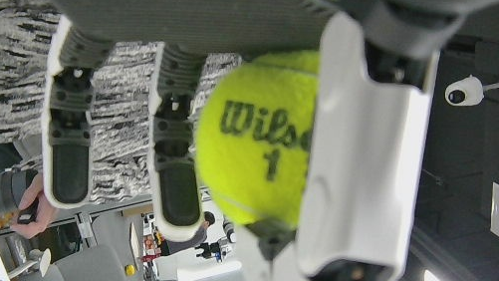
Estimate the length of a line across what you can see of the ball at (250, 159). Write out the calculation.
Real size ≈ 3.9 cm
Edges: (242, 224), (263, 56)
Size in pixels = √((263 − 242)² + (224 − 56)²) = 169 px
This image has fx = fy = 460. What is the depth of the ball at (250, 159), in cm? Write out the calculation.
Distance from the camera = focal length × real size ÷ size in pixels = 460 × 3.9 ÷ 169 = 10.6 cm
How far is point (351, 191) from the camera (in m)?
0.072
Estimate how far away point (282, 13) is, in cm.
8.9
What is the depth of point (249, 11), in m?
0.087
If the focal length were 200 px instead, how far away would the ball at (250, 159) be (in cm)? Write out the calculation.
Distance from the camera = focal length × real size ÷ size in pixels = 200 × 3.9 ÷ 169 = 4.6 cm
